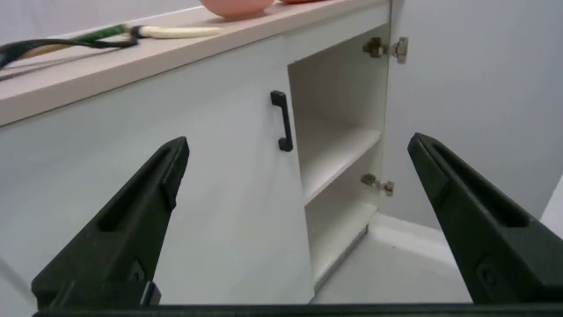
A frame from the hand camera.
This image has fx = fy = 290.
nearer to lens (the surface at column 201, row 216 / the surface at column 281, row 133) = the surface at column 201, row 216
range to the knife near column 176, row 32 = 367 mm
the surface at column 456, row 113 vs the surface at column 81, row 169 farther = the surface at column 456, row 113
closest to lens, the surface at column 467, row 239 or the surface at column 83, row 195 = the surface at column 467, row 239
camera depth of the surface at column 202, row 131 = 371 mm
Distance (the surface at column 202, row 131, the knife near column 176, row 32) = 131 mm
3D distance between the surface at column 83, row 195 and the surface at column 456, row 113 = 750 mm
